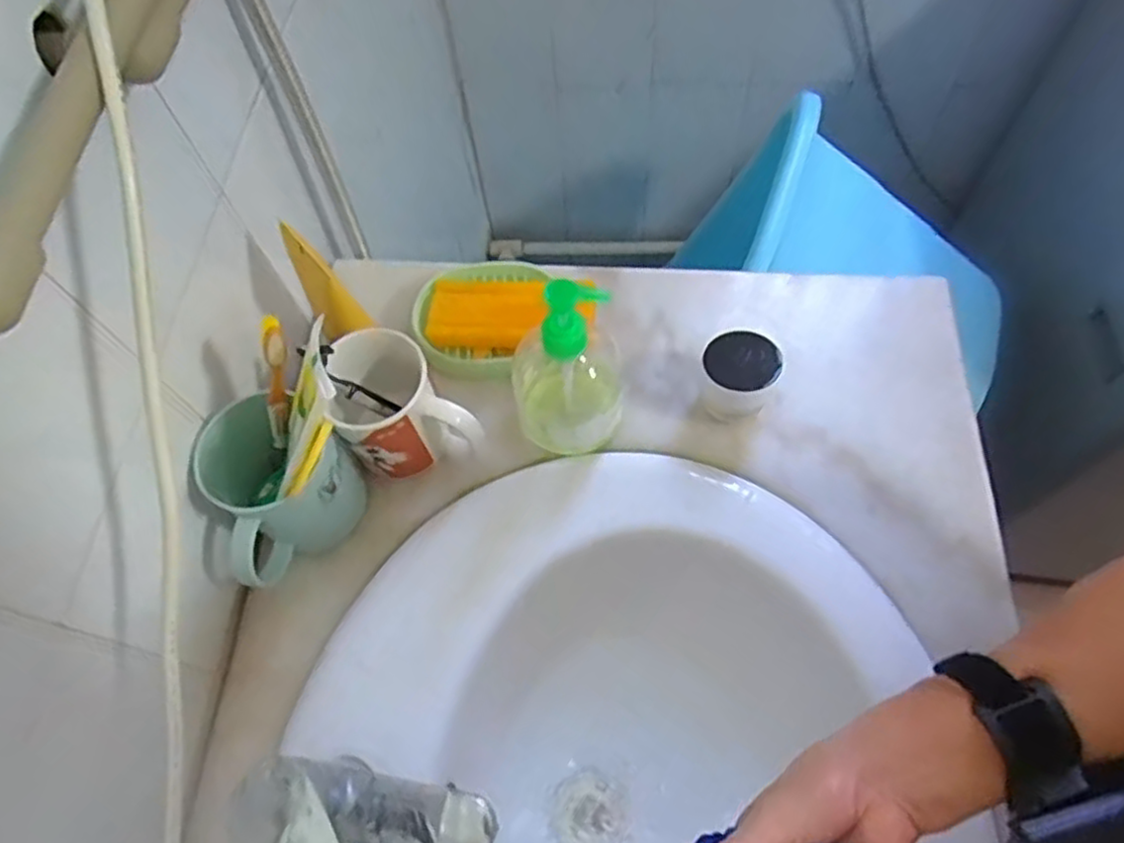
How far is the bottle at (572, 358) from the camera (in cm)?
51.9
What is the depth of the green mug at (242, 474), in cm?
51.2
